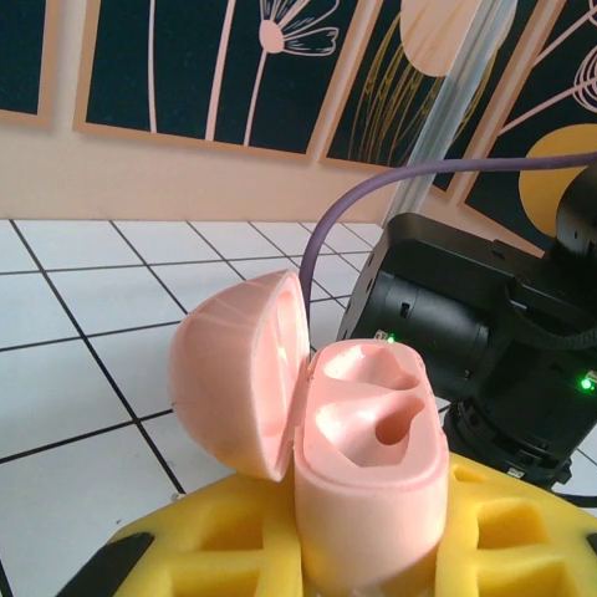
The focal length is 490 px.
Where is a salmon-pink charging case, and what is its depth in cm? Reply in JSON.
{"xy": [353, 416], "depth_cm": 7.3}
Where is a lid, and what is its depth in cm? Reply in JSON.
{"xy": [238, 361], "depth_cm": 6.0}
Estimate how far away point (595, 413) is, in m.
0.208
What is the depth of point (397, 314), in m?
0.196
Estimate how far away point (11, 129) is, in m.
0.458
